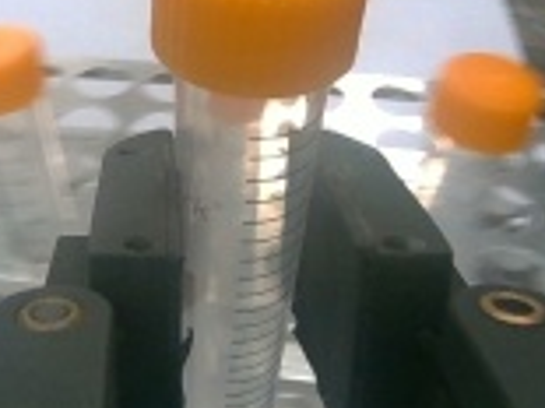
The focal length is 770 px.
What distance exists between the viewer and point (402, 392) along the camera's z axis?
8.2 centimetres

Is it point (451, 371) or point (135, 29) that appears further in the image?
point (135, 29)

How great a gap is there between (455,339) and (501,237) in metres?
0.131

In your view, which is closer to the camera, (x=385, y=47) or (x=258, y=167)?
(x=258, y=167)

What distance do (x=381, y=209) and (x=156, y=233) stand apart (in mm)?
24

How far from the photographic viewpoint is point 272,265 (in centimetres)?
8.8

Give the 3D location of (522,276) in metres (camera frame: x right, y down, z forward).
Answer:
(0.060, 0.018, 0.196)

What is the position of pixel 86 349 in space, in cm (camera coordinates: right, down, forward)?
(-1.6, 1.3, 6.5)

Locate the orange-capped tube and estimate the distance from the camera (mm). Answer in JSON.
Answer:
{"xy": [247, 205], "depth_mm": 81}

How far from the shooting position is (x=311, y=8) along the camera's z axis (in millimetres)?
62

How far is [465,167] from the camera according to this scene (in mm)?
169

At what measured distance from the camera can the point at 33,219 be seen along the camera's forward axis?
0.593 ft

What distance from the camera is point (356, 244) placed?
7.8 cm

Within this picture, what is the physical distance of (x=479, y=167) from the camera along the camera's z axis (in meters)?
0.167

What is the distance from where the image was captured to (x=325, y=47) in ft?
0.214

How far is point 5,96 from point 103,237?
91 mm
